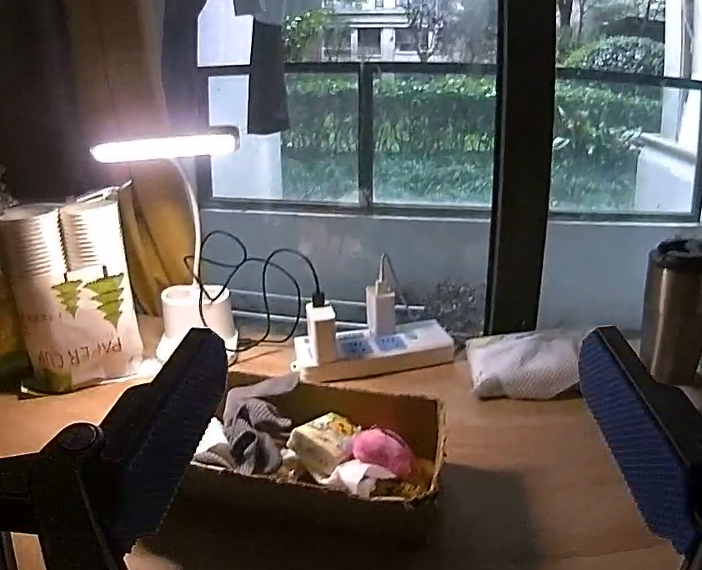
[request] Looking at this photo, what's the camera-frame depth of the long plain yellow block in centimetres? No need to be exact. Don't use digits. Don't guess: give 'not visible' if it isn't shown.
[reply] not visible
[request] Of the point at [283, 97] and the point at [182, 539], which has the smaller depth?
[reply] The point at [182, 539]
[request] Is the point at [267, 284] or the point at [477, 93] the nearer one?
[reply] The point at [477, 93]
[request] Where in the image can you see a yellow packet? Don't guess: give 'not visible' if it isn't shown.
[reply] [323, 433]
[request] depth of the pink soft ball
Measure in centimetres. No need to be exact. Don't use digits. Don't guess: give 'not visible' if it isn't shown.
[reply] Forty centimetres
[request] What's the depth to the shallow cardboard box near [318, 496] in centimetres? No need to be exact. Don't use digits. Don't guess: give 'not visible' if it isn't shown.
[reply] Thirty-five centimetres
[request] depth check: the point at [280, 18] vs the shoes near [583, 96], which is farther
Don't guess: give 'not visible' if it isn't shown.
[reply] not visible
